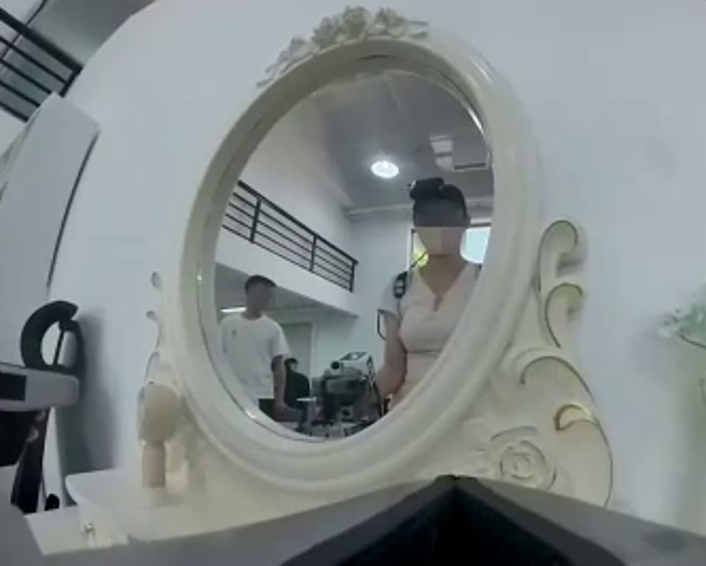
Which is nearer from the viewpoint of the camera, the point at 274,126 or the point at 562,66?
the point at 562,66

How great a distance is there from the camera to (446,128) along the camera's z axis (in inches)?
16.28

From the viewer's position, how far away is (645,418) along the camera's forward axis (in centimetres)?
20.8

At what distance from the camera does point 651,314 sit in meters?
0.231

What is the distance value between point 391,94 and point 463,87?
143 mm

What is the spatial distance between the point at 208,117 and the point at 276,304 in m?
0.428

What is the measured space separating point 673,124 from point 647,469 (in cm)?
43.4

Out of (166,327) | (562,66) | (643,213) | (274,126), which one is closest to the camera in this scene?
(643,213)

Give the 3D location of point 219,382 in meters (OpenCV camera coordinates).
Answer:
(-0.190, 0.132, 0.442)

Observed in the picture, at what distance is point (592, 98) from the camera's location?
1.059ft

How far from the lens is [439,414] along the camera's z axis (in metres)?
0.265

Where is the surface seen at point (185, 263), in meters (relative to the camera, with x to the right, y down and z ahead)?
(-0.264, -0.033, 0.515)

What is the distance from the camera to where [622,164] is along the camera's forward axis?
0.285m

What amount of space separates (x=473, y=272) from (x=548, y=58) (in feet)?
1.155

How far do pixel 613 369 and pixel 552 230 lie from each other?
0.514 ft

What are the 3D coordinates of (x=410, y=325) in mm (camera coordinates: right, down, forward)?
(63, 47, 356)

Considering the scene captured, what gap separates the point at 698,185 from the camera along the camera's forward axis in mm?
235

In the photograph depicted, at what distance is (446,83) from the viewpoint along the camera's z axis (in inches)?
16.24

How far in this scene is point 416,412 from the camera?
10.79 inches

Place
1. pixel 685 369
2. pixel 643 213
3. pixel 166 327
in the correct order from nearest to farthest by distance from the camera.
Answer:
pixel 685 369, pixel 643 213, pixel 166 327

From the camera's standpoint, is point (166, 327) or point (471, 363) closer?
point (471, 363)

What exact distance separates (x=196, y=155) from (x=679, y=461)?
0.837m

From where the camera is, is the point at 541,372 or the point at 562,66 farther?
the point at 562,66
